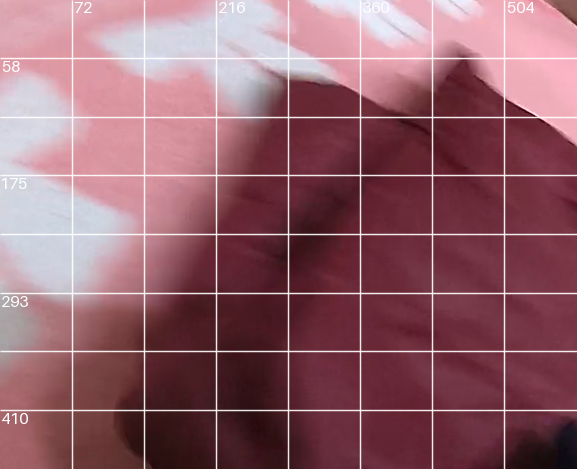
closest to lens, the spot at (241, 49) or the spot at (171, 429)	The spot at (171, 429)
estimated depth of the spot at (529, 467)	10 cm
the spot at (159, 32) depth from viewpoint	22 cm
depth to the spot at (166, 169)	17 cm
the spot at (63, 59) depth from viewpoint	19 cm
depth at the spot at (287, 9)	28 cm
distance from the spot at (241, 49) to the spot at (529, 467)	23 cm
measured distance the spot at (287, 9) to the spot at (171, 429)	26 cm
